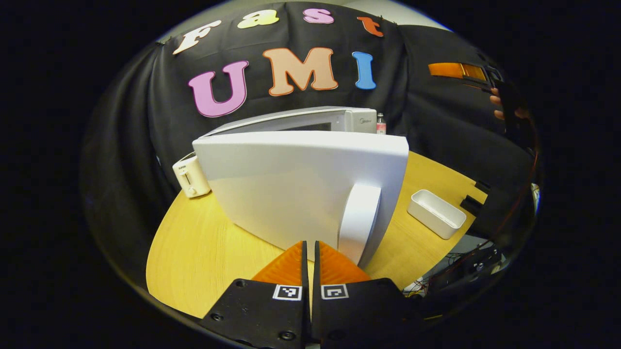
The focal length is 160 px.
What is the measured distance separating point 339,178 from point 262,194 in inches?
4.09

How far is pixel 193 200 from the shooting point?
436 millimetres

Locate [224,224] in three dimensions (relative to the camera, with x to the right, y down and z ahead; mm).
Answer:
(-219, 134, 336)

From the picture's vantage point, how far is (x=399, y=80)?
0.649m

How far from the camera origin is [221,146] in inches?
6.75

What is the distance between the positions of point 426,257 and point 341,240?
0.237 m

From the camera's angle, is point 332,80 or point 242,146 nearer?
point 242,146

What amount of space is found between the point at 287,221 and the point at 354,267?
11.4cm

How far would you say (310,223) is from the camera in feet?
0.547

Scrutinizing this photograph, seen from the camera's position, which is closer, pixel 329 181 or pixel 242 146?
pixel 329 181

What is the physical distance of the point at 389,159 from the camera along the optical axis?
9.3 cm

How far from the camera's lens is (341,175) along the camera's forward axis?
0.116 metres

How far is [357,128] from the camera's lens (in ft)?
1.000

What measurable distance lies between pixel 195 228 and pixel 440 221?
0.581 metres

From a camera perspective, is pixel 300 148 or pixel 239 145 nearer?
pixel 300 148

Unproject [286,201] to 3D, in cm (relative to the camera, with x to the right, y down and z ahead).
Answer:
(-2.6, 2.9, 16.4)

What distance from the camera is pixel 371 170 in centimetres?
10.4

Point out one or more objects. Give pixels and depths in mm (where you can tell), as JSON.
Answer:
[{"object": "bottle", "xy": [381, 123], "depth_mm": 630}, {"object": "small toaster", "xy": [191, 176], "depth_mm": 417}, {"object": "white tub", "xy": [436, 213]}]
